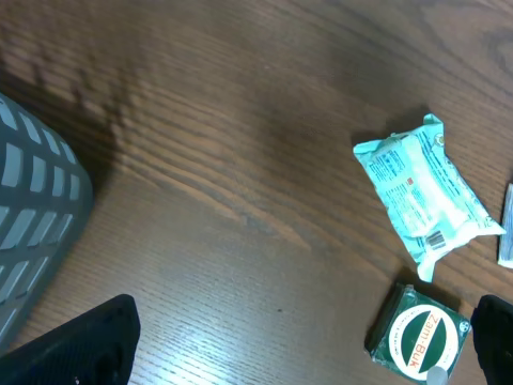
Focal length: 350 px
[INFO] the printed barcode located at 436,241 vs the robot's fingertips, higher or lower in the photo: Higher.
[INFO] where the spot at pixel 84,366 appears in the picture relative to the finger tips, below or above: Below.
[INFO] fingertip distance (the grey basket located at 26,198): 17.0 cm.
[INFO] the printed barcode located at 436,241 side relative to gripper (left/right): Right.
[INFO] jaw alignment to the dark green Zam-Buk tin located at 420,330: 9.2 cm to the right / 14.2 cm down.
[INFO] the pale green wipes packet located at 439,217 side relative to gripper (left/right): Right.
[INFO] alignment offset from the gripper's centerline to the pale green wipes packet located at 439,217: 10.7 cm to the right / 6.5 cm down.
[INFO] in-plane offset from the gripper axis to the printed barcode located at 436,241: 10.5 cm to the right / 8.1 cm down.
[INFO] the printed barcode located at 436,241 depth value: 27.2 cm.
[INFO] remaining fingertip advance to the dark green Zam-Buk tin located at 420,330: 12.4 cm.
